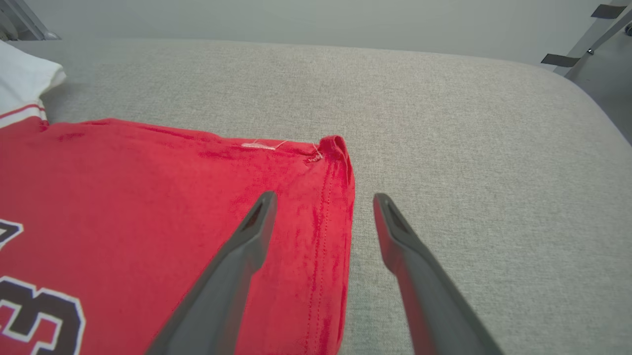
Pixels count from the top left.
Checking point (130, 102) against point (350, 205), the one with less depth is point (350, 205).
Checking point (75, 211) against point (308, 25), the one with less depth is point (75, 211).
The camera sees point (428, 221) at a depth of 161 millimetres.
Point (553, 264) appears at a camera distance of 150 millimetres.
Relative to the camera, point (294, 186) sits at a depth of 167 millimetres.
